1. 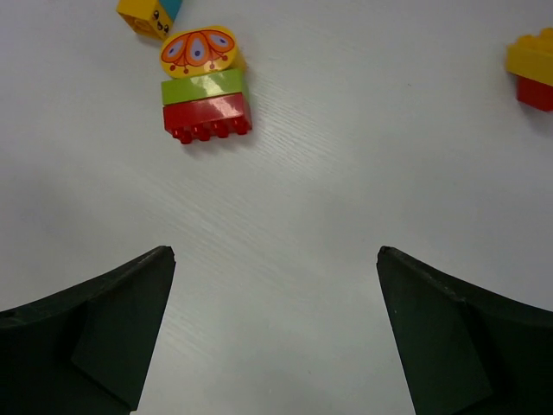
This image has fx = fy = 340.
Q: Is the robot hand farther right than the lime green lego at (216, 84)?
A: yes
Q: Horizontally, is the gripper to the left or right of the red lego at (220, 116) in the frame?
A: right
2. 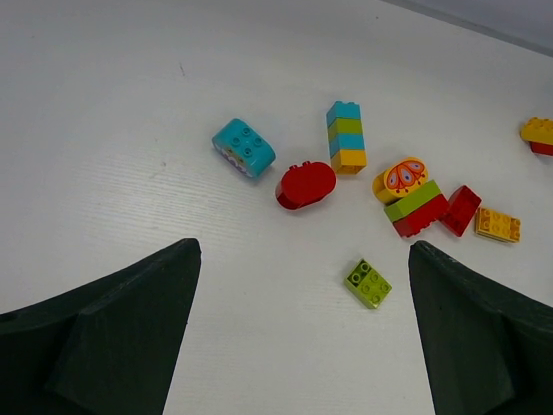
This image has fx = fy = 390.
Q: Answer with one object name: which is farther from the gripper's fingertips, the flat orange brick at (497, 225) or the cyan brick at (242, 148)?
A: the flat orange brick
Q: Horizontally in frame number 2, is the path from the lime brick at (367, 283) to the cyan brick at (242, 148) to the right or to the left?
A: left
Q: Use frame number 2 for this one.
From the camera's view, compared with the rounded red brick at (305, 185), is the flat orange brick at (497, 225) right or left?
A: right
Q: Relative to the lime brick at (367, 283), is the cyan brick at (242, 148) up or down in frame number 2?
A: up
